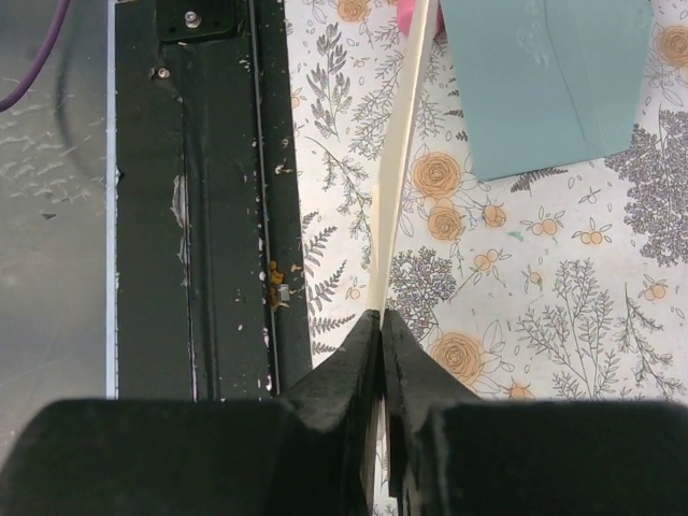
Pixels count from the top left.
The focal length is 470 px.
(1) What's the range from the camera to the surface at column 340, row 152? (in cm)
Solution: Approximately 39.0 cm.
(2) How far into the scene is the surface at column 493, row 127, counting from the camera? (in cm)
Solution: About 36.2 cm from the camera.
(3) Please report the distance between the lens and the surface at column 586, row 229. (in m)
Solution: Its depth is about 0.350 m.
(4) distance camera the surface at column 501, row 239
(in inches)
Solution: About 14.1 in.
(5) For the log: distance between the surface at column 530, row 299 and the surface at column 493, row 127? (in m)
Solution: Around 0.139 m.
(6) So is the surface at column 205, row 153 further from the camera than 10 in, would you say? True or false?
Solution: true
